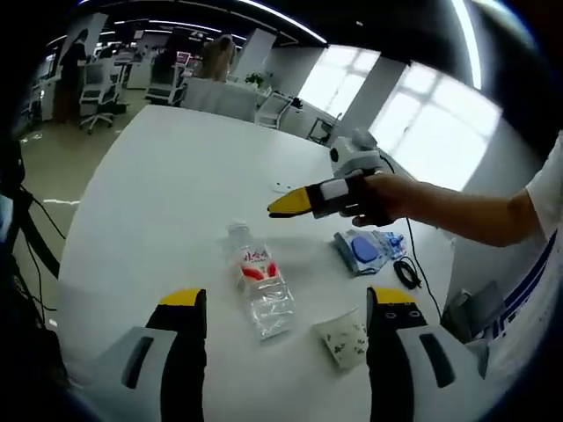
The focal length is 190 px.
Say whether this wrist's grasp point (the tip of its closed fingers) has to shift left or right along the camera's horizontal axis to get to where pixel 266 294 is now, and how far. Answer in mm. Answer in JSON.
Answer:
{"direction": "left", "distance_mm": 22}

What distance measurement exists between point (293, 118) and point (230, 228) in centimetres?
344.9

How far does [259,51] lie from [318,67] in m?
2.114

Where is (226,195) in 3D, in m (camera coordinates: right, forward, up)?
(-0.129, 0.381, 0.029)

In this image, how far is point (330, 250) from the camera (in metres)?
0.400

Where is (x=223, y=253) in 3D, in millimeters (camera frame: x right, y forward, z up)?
(-100, 272, -69)

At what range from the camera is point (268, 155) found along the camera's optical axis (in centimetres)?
65.2

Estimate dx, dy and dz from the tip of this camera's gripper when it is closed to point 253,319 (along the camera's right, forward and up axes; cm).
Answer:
(-3.9, 7.6, -8.8)

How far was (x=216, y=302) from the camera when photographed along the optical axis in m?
0.207

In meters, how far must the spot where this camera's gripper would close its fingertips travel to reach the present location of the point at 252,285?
0.097

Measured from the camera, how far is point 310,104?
376.0 cm

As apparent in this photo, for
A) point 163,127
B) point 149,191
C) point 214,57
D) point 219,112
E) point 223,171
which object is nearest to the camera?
point 149,191

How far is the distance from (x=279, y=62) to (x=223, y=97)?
5759 mm

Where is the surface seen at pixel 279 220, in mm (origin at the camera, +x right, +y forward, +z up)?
(-16, 400, -23)

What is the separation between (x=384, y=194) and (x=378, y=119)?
120.49 inches

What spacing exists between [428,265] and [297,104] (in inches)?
139.12

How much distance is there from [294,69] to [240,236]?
18.530 feet

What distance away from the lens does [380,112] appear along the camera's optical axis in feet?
8.098

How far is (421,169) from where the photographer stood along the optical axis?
2042 millimetres

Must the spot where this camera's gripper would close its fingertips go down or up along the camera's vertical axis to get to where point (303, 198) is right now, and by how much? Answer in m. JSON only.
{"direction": "up", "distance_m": 0.064}

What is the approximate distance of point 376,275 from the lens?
400 mm

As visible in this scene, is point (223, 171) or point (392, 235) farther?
point (392, 235)

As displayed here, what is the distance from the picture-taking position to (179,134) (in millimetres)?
488

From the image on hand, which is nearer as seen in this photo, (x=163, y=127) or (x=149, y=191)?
(x=149, y=191)

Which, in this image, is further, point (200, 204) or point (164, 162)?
point (164, 162)

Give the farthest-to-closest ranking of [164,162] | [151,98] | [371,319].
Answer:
1. [151,98]
2. [164,162]
3. [371,319]

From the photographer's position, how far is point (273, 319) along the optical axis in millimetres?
205
